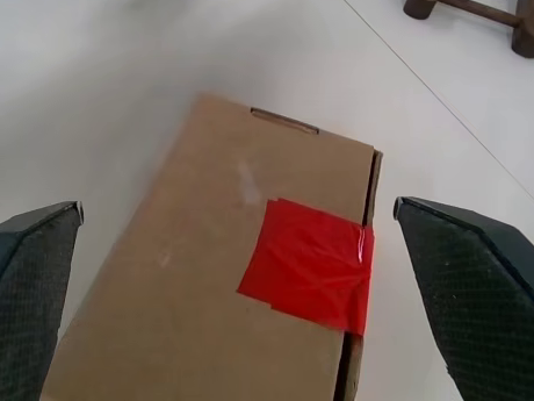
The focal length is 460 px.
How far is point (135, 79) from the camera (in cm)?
30.2
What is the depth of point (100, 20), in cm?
33.6
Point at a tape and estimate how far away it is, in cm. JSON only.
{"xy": [308, 263], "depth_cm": 16.8}
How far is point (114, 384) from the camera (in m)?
0.136
